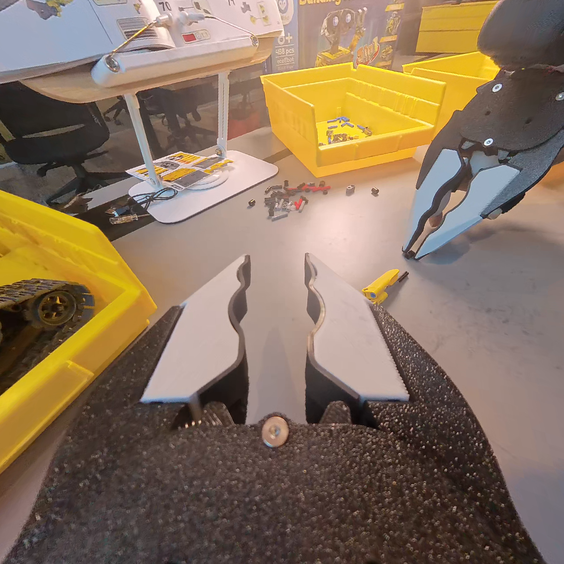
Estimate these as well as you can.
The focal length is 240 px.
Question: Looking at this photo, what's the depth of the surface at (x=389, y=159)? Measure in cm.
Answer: 41.0 centimeters

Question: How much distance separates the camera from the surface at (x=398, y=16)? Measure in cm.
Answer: 51.9 centimeters

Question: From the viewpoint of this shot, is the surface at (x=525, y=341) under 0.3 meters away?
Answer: yes

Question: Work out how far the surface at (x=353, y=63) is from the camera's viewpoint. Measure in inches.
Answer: 21.6 inches

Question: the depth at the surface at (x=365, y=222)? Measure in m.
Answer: 0.307 meters

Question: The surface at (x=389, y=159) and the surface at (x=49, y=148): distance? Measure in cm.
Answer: 195.7 centimeters

